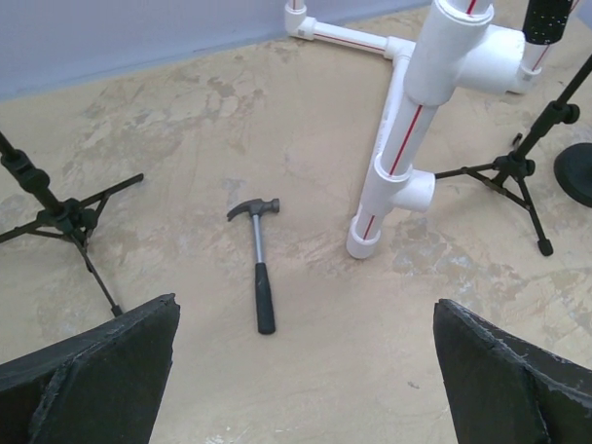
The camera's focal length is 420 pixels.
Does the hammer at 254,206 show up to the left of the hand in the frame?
yes

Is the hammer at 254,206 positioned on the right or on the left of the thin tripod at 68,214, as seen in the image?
right

